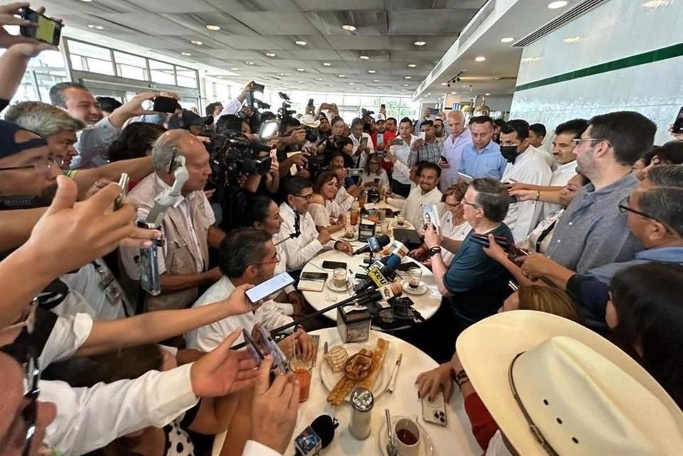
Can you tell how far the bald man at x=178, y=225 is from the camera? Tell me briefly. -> Maybe 1.38 m.
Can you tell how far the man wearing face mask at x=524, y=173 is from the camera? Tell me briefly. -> Maybe 2.43 m.
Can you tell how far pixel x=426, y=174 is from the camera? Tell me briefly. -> Maybe 2.63 m.
